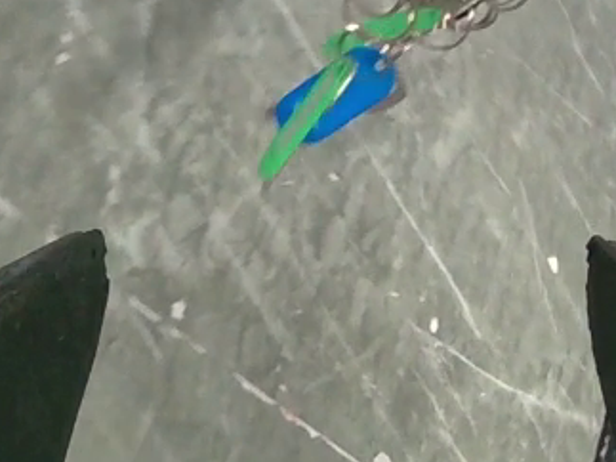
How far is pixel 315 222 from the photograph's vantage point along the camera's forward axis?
416 mm

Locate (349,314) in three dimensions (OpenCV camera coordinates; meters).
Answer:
(0.022, 0.040, 0.414)

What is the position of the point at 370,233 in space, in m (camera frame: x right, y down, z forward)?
(0.034, 0.001, 0.432)

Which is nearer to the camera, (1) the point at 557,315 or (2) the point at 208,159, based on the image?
(2) the point at 208,159

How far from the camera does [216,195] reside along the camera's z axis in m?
0.392

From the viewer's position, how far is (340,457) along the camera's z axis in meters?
0.392

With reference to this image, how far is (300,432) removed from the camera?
15.14 inches

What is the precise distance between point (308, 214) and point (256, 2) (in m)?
0.116

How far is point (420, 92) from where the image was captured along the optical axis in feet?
1.562

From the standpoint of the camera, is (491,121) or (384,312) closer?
(384,312)

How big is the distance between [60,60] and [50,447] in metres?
0.269

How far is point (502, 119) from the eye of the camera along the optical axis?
508 mm

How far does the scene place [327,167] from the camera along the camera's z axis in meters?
0.428

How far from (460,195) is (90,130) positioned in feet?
0.699

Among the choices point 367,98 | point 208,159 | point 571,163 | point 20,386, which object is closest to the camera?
point 20,386

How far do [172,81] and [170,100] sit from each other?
0.033 ft

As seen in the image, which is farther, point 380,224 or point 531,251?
point 531,251

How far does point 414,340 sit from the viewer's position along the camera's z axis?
43.0 cm

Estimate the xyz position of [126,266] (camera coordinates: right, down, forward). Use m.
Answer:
(-0.076, 0.014, 0.362)

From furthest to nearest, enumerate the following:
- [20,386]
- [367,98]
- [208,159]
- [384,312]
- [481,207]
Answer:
[481,207], [384,312], [208,159], [367,98], [20,386]

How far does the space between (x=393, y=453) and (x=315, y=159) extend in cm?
15.0

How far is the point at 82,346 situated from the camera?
5.67 inches

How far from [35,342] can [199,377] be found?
24.7 centimetres
